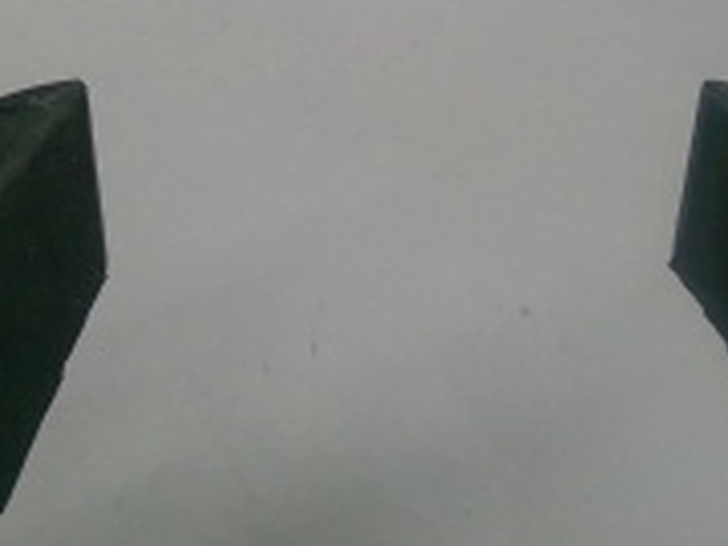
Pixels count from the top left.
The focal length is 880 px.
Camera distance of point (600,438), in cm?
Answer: around 15.8 centimetres
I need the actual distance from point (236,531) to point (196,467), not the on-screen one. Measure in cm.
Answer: around 1.3 centimetres
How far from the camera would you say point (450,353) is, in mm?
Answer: around 167 millimetres
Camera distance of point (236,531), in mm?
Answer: around 143 millimetres
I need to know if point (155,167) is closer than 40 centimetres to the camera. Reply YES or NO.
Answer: YES
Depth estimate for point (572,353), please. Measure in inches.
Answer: around 6.7 inches
